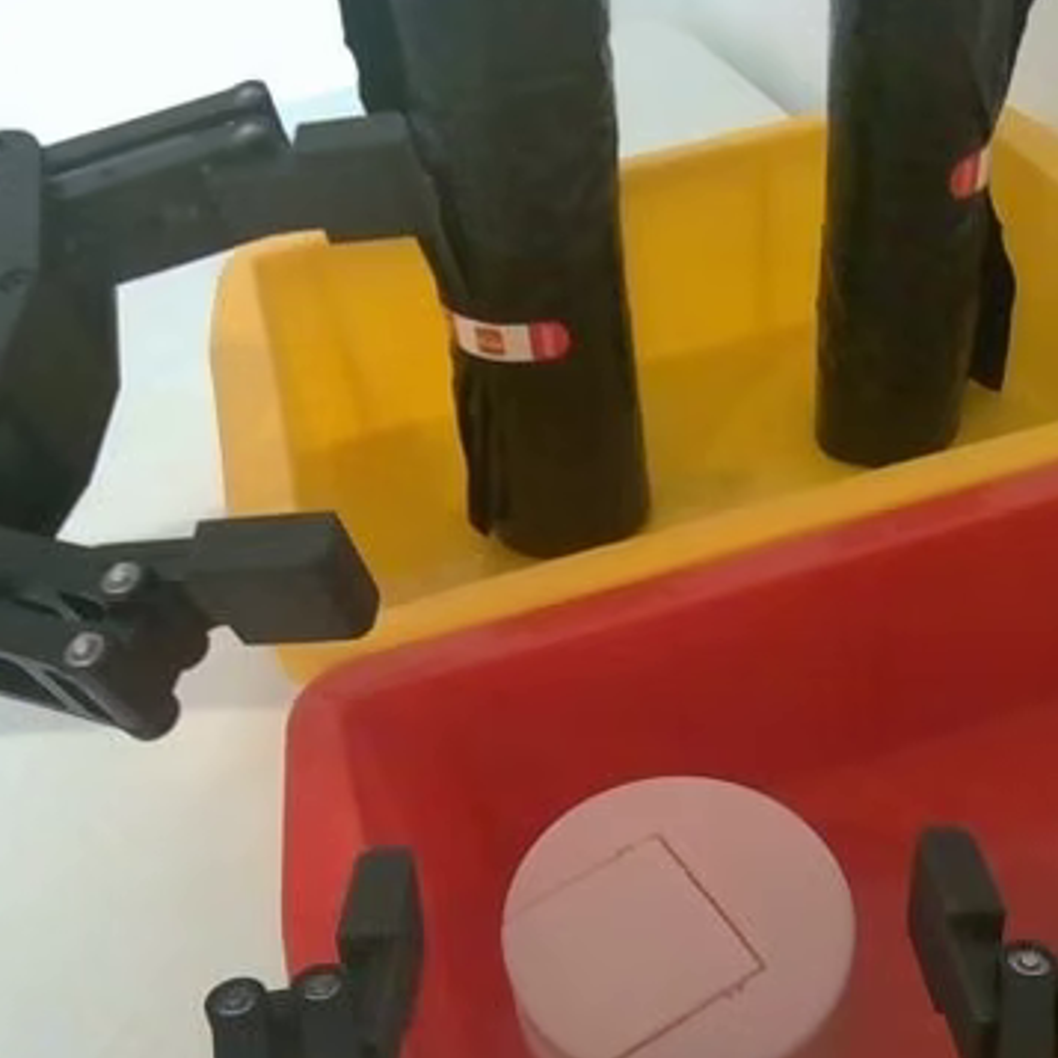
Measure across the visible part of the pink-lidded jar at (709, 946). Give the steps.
Physical span ≈ 4.8 cm
Opposite edges: (502, 946), (854, 946)
Apparent span = 854 − 502 = 352 px
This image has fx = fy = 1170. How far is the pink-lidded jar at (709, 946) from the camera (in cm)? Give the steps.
Depth = focal length × physical span / apparent span = 1170 × 4.8 / 352 = 16.0 cm
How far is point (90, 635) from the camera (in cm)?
13.7
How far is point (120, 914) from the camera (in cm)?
26.7
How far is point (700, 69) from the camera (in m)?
0.56
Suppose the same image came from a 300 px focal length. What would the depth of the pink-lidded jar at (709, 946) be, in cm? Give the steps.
Depth = focal length × physical span / apparent span = 300 × 4.8 / 352 = 4.1 cm
